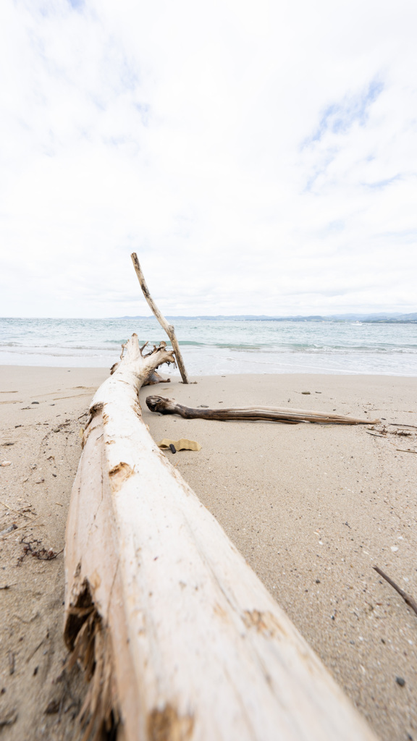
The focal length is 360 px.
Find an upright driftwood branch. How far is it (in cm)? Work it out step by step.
Pixel: (160, 317)
Opposite edges: (132, 253), (187, 382)
Apparent size = √((187 - 132)² + (382 - 253)²) = 140 px
Physical size ≈ 143.1 cm
Depth = focal length × physical size / apparent size = 360 × 143.1 / 140 = 368.0 cm
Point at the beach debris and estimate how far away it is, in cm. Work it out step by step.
Pixel: (248, 413)
Opposite edges: (148, 407), (376, 420)
Apparent size = √((376 - 148)² + (420 - 407)²) = 228 px
Physical size ≈ 151.6 cm
Depth = focal length × physical size / apparent size = 360 × 151.6 / 228 = 239.4 cm
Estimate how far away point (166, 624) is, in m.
0.887
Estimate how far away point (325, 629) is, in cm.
111.1
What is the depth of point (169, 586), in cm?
94.4
